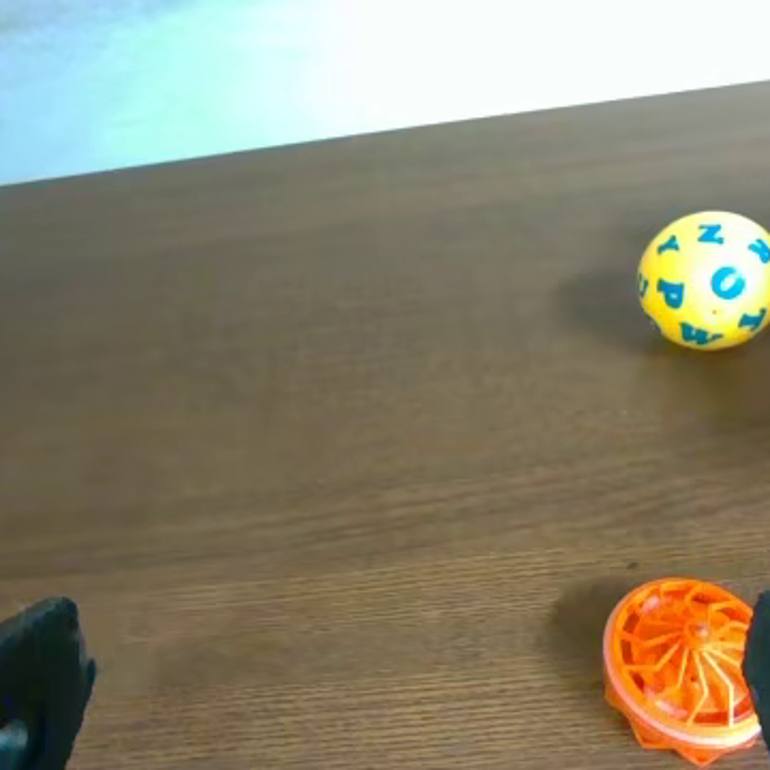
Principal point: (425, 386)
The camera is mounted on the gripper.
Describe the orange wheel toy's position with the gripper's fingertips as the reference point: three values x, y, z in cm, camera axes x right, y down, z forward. (8.3, 4.1, 12.4)
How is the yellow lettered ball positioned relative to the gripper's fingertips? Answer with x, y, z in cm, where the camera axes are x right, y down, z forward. (12.7, -8.5, 20.7)
